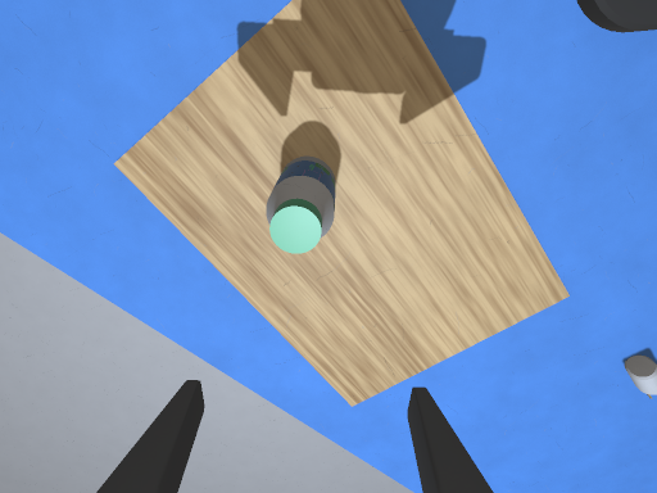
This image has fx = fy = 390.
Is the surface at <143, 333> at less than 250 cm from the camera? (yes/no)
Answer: Yes.
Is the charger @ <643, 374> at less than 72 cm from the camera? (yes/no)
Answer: Yes.
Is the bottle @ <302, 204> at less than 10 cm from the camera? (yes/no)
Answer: No.
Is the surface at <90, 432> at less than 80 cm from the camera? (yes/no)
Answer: No.
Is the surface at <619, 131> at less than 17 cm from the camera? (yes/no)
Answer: No.
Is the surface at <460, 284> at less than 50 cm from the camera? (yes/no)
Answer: Yes.
